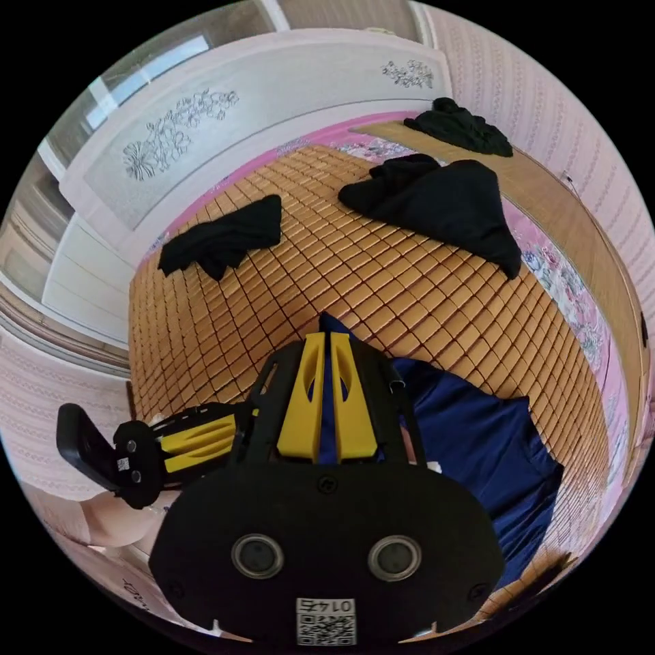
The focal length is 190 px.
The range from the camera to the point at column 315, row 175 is 14.9 in.
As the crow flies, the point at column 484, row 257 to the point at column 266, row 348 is 14.5 in.
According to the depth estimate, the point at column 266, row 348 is 10.3 in from the camera.
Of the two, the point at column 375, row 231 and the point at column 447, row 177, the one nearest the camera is the point at column 447, row 177.
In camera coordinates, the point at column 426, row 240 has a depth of 10.5 in.
